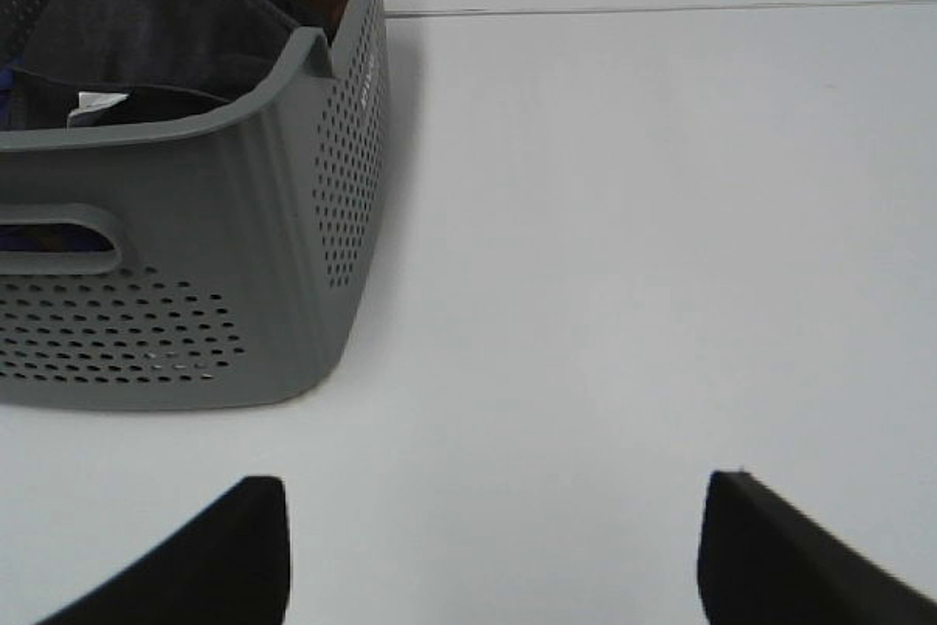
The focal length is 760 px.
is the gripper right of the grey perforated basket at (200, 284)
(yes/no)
Yes.
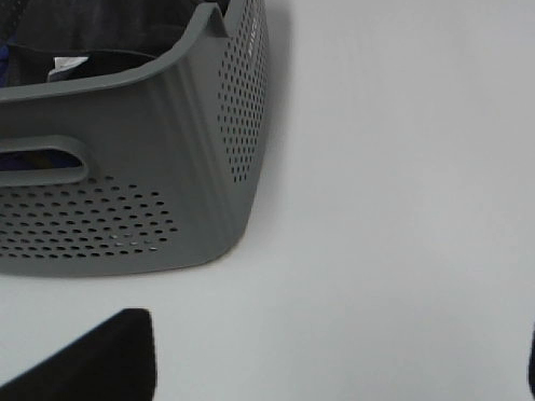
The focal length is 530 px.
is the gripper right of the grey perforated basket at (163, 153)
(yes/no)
Yes.
